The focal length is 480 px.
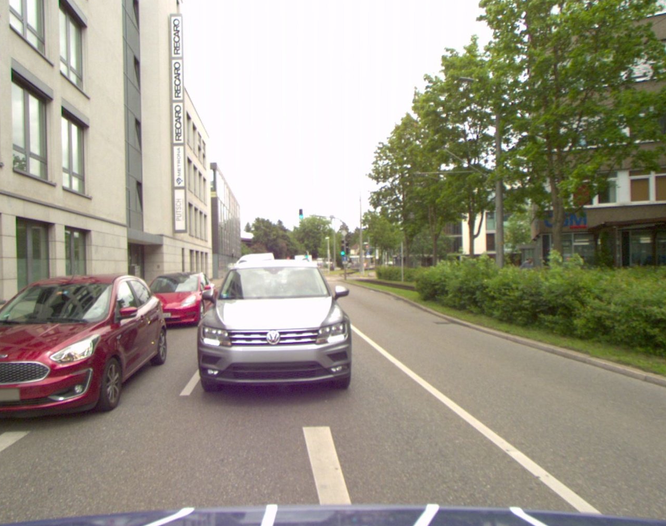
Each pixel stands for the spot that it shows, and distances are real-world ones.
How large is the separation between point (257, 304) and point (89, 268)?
1053 cm

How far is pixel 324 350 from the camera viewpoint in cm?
544

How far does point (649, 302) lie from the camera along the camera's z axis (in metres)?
7.95

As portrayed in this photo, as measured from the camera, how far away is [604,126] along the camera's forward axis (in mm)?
19462

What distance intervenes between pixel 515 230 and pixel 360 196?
18.5 metres

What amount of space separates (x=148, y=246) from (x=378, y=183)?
22.6 m

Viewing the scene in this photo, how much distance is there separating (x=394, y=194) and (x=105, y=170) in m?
27.1

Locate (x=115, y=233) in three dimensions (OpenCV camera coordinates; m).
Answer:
(-8.52, -1.13, 17.47)

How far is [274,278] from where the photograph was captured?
679 cm

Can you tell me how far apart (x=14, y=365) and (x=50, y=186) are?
9.88m

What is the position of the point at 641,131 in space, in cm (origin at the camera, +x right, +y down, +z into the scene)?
(976, -422, 1691)

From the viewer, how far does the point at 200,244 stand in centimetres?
3857

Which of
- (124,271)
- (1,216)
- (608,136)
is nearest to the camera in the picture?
(1,216)

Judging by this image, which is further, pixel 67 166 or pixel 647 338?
pixel 67 166

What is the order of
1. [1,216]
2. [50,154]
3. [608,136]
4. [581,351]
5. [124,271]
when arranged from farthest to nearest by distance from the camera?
[124,271], [608,136], [50,154], [1,216], [581,351]

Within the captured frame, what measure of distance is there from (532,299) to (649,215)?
21.5m

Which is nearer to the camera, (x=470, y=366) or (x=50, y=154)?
(x=470, y=366)

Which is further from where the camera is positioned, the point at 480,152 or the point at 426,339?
the point at 480,152

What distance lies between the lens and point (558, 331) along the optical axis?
33.0 ft

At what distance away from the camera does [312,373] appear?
5.03 meters

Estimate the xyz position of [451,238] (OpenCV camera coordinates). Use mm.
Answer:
(14701, -3123, 64383)

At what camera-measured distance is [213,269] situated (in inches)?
1829

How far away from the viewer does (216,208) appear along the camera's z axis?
5341cm
